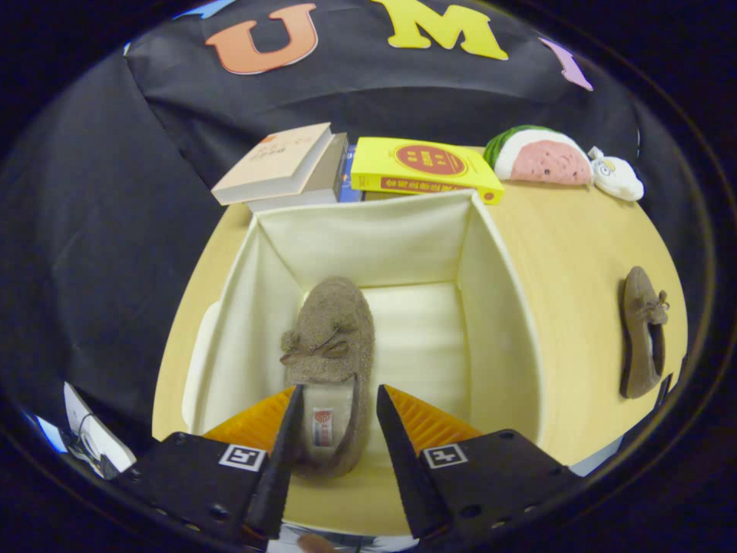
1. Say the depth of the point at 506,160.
approximately 0.392 m
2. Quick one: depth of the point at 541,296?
approximately 0.276 m
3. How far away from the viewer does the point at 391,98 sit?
approximately 0.528 m
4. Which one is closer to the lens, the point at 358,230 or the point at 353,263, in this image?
the point at 358,230
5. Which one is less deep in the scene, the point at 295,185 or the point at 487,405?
the point at 487,405
